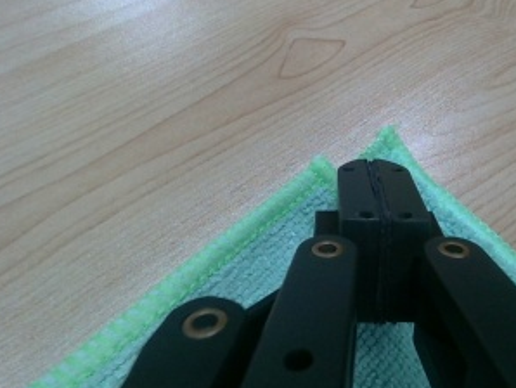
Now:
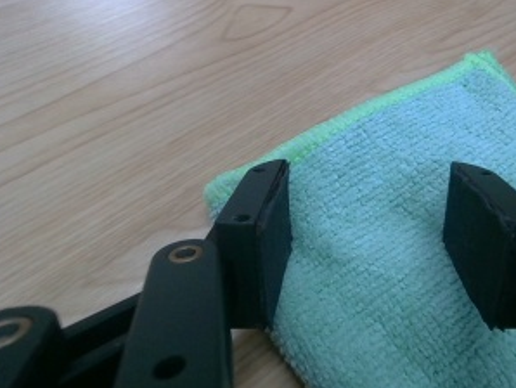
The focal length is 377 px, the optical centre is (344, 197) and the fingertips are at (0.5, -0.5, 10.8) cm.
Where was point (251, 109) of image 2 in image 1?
[310, 154]
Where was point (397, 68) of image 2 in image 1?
[453, 107]
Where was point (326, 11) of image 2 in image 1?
[380, 44]
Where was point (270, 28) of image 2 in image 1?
[325, 64]
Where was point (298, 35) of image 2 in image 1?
[353, 71]
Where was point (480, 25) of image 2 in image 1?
out of view
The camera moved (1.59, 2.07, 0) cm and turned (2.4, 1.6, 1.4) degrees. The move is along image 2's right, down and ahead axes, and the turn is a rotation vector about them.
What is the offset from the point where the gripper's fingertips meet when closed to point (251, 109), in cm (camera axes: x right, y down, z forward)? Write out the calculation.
Same point in image 1: (310, 154)
Lens distortion: small
Without the rotation = (310, 154) rotated by (-2.4, -1.6, -1.4) degrees = (299, 171)
Parallax in y = 171 - 109 = 62 px
Pixels from centre = 171 - 197 = -26 px
Depth = (focal length · move down - pixels from centre · move ahead) / parallax = (377 · 2.07 - (-26) · 0) / 62 = (780.39 - 0) / 62 = 780.39 / 62 = 12.6 cm
Right of the camera = (x - centre x) · depth / focal length = (251 - 344) · 12.6 / 377 = -3.1 cm
Down from the camera = (y - centre y) · depth / focal length = (109 - 197) · 12.6 / 377 = -2.9 cm
Offset = (right, down, depth) - fingertips = (-3.1, -2.9, 12.6) - (0.5, -0.5, 10.8) = (-3.6, -2.4, 1.8) cm
Between the fingers? no
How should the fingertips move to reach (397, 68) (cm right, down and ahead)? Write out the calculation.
Same point in image 1: (453, 107)
Lens distortion: small
Without the rotation = (453, 107) rotated by (-2.4, -1.6, -1.4) degrees = (439, 122)
Parallax in y = 122 - 68 = 54 px
Pixels from centre = 122 - 197 = -75 px
Depth = (focal length · move down - pixels from centre · move ahead) / parallax = (377 · 2.07 - (-75) · 0) / 54 = (780.39 - 0) / 54 = 780.39 / 54 = 14.5 cm
Right of the camera = (x - centre x) · depth / focal length = (397 - 344) · 14.5 / 377 = 2.0 cm
Down from the camera = (y - centre y) · depth / focal length = (68 - 197) · 14.5 / 377 = -5.0 cm
Offset = (right, down, depth) - fingertips = (2.0, -5.0, 14.5) - (0.5, -0.5, 10.8) = (1.5, -4.5, 3.7) cm
Between the fingers? no
